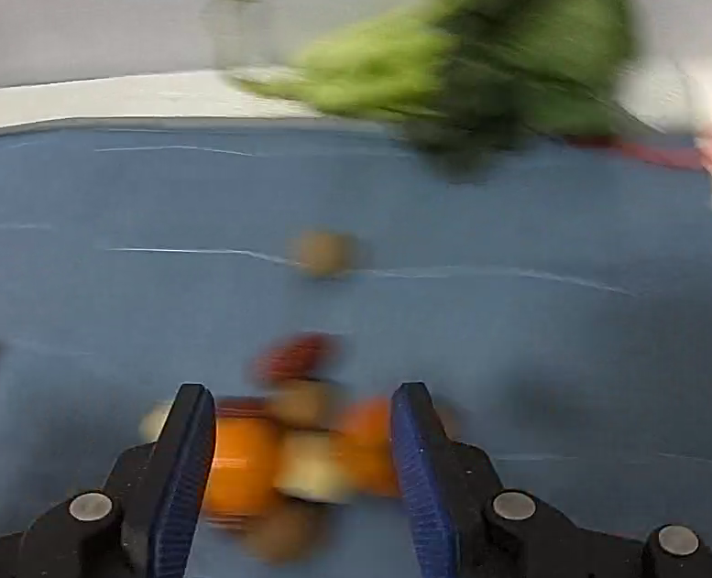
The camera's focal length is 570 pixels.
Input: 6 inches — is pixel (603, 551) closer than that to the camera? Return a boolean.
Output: True
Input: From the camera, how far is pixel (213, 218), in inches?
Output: Around 11.2 inches.
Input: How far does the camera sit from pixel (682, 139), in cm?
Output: Somewhere near 23.7 centimetres.
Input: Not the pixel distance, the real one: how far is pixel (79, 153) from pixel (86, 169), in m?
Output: ~0.023 metres
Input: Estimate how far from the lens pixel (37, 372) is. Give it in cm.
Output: Its depth is about 25.5 centimetres.
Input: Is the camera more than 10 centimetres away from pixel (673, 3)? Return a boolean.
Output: True
